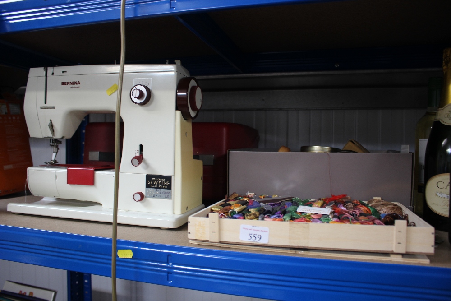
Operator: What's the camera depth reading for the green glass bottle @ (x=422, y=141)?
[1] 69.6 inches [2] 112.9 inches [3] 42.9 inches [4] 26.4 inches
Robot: [4]
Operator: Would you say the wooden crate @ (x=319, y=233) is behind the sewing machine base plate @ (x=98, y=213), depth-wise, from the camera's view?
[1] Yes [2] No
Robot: [2]
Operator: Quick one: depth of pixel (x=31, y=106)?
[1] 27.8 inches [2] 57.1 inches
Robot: [1]
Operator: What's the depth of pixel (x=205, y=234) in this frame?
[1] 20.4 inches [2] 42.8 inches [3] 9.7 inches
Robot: [1]
